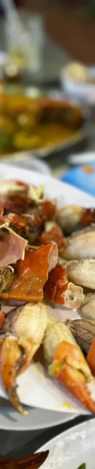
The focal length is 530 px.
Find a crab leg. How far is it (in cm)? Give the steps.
Pixel: (62, 289)
Edges: (49, 273), (78, 307)
Size in pixels = sqrt((78 - 49)^2 + (307 - 273)^2) = 45 px
True size ≈ 4.2 cm
Distance from the camera = focal length * true size / size in pixels = 530 * 4.2 / 45 = 49.5 cm
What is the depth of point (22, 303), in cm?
48.4
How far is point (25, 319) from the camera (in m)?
0.46
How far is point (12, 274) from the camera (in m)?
0.49
